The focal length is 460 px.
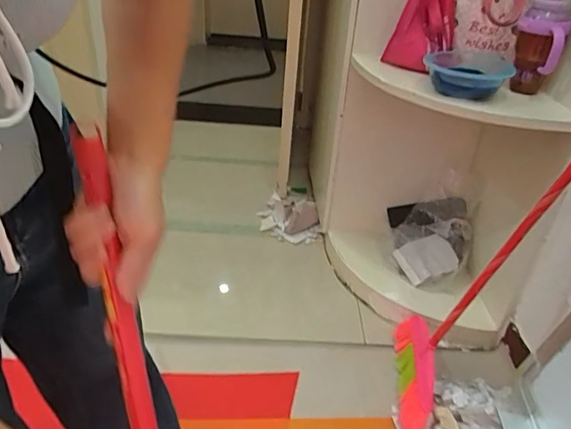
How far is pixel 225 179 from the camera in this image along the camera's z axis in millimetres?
1906

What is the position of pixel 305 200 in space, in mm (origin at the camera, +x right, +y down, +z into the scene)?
(81, -60, 1897)

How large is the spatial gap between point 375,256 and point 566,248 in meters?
0.554

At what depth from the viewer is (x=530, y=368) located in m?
0.507

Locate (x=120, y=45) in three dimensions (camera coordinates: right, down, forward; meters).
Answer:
(-0.137, -0.140, 0.384)

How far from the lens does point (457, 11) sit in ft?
3.817

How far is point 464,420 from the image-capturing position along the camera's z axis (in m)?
1.070

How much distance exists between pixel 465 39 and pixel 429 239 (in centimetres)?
58.4

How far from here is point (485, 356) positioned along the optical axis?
128.7cm

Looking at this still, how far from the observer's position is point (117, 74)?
0.388 metres

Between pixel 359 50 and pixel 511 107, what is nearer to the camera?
pixel 511 107

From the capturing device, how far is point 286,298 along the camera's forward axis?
5.195 ft

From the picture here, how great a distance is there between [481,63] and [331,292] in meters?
0.826

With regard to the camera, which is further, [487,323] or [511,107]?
[487,323]

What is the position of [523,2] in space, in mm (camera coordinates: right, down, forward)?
(559, -497, 1067)

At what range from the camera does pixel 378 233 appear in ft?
4.958

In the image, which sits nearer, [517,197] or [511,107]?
[511,107]

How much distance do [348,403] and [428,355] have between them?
241 millimetres

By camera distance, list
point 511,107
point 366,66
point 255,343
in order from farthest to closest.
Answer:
point 255,343
point 366,66
point 511,107

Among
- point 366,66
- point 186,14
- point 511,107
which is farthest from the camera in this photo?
point 366,66

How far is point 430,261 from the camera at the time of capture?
4.599 feet

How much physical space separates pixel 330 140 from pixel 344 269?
423mm

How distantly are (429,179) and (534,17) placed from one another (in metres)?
0.586
